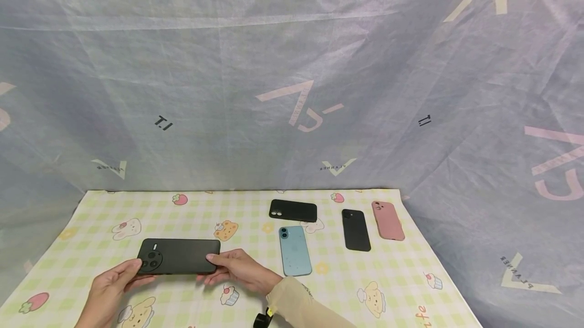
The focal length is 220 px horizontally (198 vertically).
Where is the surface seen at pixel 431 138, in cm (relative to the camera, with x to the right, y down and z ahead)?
(38.6, -7.9, 59.6)

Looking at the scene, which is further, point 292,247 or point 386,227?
point 386,227

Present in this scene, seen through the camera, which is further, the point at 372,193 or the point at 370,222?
the point at 372,193

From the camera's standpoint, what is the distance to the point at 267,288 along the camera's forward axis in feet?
1.430

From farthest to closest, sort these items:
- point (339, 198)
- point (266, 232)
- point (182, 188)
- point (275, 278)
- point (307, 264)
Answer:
point (339, 198) → point (182, 188) → point (266, 232) → point (307, 264) → point (275, 278)

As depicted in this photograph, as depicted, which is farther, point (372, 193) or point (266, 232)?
point (372, 193)

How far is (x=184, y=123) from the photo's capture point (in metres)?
0.452

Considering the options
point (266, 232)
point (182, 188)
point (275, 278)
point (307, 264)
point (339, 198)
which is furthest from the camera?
point (339, 198)

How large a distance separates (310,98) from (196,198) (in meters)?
0.501

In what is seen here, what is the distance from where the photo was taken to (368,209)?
717 mm

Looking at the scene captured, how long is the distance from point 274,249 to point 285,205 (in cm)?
15.6

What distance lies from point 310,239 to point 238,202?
254 millimetres

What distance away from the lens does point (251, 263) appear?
17.94 inches

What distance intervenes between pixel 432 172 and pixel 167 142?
0.727 m

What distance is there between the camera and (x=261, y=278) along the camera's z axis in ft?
1.434

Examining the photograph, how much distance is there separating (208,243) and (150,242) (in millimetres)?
120

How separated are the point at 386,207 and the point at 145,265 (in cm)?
68.5

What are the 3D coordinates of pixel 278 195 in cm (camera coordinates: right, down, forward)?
(-4.3, 11.7, 72.2)

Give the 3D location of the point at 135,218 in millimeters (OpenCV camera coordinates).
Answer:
(-444, 174, 616)

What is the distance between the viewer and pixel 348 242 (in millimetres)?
615

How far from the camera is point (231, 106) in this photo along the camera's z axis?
1.411ft

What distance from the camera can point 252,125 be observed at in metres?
0.473

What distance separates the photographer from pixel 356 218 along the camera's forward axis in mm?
679
